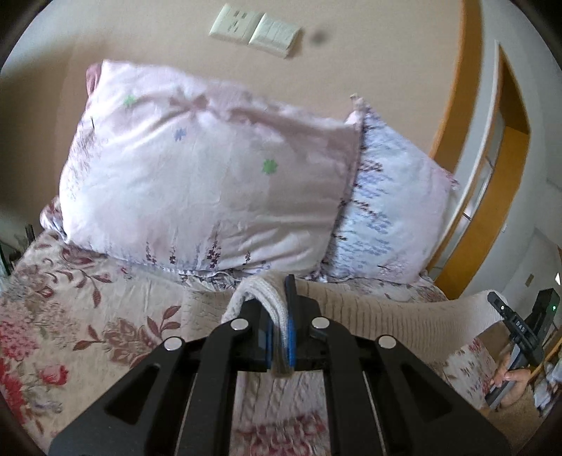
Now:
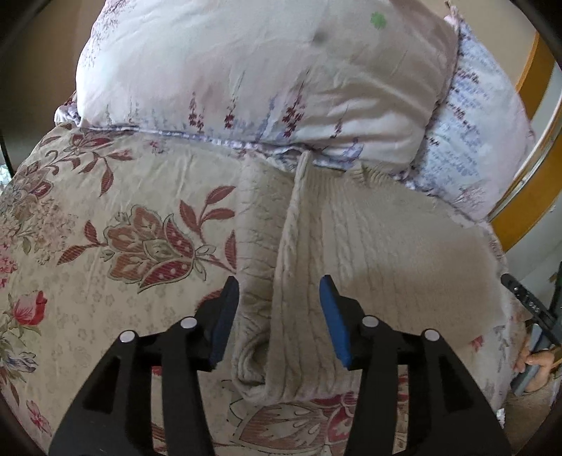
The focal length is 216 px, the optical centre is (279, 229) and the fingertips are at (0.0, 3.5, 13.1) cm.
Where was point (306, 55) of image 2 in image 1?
[216, 214]
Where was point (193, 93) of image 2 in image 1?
[147, 242]
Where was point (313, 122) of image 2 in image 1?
[229, 256]
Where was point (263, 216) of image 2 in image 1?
[196, 328]
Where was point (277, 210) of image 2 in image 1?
[205, 323]
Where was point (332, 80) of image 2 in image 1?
[237, 227]
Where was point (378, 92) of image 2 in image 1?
[275, 224]
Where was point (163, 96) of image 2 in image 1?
[128, 241]
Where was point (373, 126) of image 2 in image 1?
[275, 249]
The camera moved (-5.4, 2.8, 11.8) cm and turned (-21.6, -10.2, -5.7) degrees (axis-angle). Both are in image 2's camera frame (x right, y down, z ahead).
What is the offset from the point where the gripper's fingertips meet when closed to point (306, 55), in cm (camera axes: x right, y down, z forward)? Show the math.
Match in image 1: (216, 214)
Lens distortion: too large to triangulate
Depth ≈ 15.2 cm
Right of the camera ≈ 2.5 cm
Down from the camera ≈ -16.2 cm
From the fingertips = (right, down, depth) − fingertips = (2.5, -16.2, 15.2) − (0.0, 3.5, 13.1) = (2.5, -19.7, 2.1) cm
Between the fingers? no
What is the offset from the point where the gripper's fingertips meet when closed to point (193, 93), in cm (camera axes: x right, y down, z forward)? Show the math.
Match in image 1: (147, 242)
Lens distortion: too large to triangulate
Depth ≈ 16.7 cm
Right of the camera ≈ -8.4 cm
Down from the camera ≈ -13.2 cm
From the fingertips = (right, down, depth) − fingertips = (-8.4, -13.2, 16.7) − (0.0, 3.5, 13.1) = (-8.4, -16.7, 3.6) cm
Between the fingers? no
